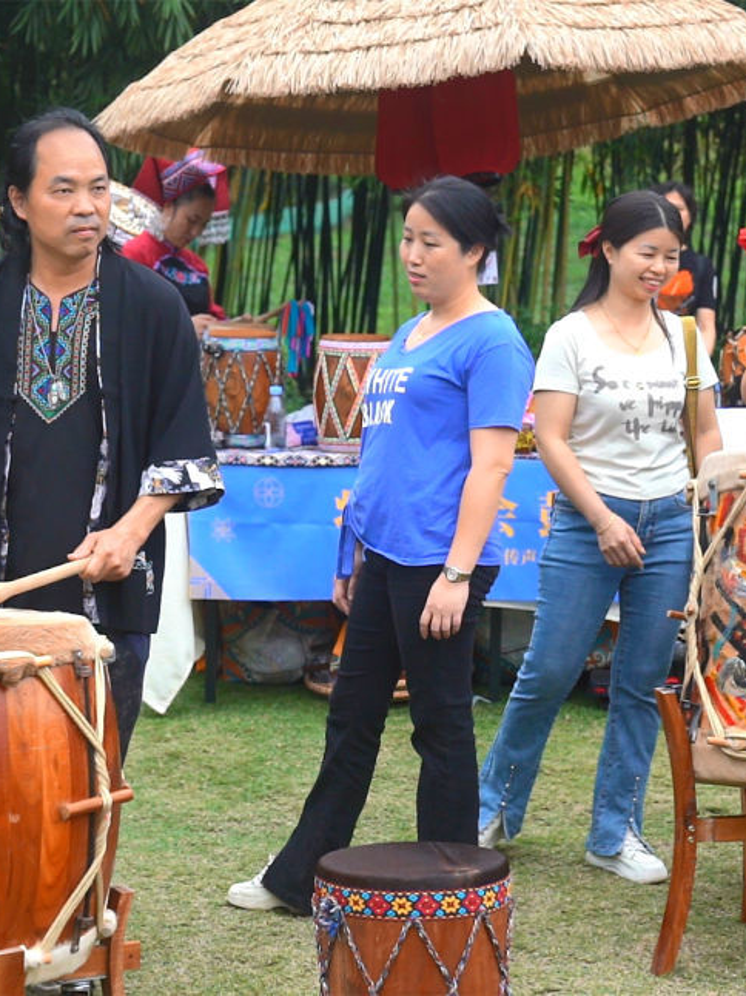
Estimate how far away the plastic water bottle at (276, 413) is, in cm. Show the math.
Edge pixels: (276, 383), (274, 448)
Actual span: about 22.4 cm
Apparent span = sqrt((276 - 274)^2 + (448 - 383)^2) = 65 px
Focal length: about 1820 px
Depth = focal length * actual span / apparent span = 1820 * 22.4 / 65 = 627.2 cm
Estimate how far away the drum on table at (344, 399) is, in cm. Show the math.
Edge pixels: (354, 334), (343, 451)
Actual span: about 38.9 cm
Apparent span = sqrt((354 - 343)^2 + (451 - 334)^2) = 118 px
Depth = focal length * actual span / apparent span = 1820 * 38.9 / 118 = 600.0 cm
